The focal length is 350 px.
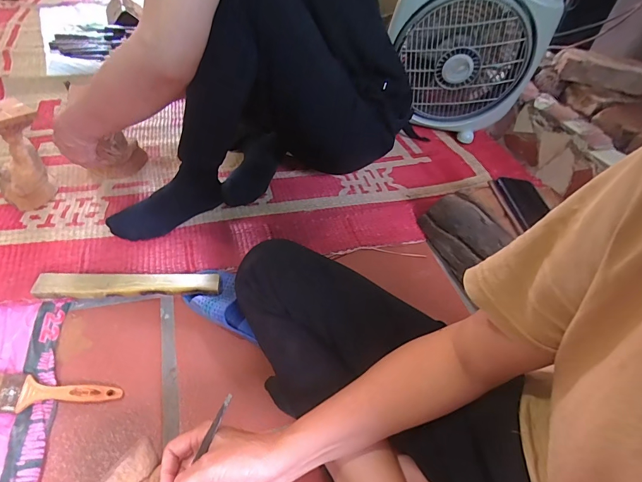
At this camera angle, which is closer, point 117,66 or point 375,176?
point 117,66

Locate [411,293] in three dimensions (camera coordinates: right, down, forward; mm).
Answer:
(161, 95, 661)

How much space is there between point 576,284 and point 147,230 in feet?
2.058

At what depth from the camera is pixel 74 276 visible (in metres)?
0.532

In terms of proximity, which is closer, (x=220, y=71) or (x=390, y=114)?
(x=220, y=71)

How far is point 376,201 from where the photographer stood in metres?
0.802

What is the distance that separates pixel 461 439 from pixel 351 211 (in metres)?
0.467

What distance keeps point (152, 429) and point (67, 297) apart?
25.6 cm

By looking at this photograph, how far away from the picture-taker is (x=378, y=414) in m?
0.364

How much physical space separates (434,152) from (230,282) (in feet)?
2.191

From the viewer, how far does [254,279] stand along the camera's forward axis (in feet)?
1.439

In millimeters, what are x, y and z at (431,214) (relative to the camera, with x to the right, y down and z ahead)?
(221, -55, 744)

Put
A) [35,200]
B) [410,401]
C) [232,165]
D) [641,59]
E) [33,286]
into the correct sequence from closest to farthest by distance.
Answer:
[410,401], [33,286], [35,200], [232,165], [641,59]

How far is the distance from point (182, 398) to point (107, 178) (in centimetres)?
48.8

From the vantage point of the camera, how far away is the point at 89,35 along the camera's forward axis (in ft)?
3.540

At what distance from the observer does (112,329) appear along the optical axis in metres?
0.519

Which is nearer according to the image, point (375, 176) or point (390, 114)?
point (390, 114)

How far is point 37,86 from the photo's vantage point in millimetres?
880

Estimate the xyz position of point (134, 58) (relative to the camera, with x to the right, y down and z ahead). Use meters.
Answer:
(-0.209, -0.205, 0.377)

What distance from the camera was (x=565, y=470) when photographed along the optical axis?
267mm

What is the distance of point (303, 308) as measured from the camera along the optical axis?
432mm

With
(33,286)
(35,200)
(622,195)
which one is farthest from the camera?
(35,200)

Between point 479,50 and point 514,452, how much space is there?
83.0 cm
